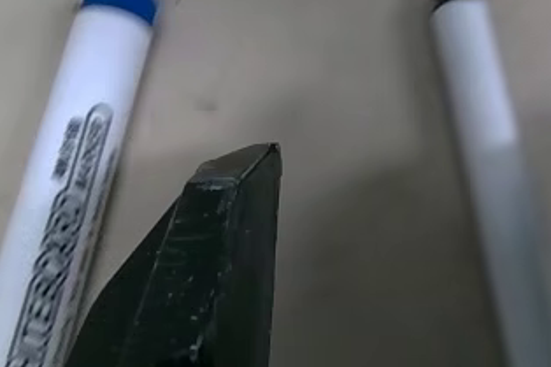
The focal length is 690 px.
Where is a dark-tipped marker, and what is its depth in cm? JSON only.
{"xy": [499, 190], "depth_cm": 11.7}
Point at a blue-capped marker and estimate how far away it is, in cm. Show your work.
Pixel: (44, 218)
Endpoints: (5, 235), (90, 262)
Span in the image = sqrt((90 - 5)**2 + (262 - 235)**2) = 89 px
Real span ~ 1.5 cm
Distance = focal length * real span / span in the image = 690 * 1.5 / 89 = 11.6 cm
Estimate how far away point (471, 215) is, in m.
0.12
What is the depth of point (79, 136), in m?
0.12
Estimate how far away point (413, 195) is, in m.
0.12
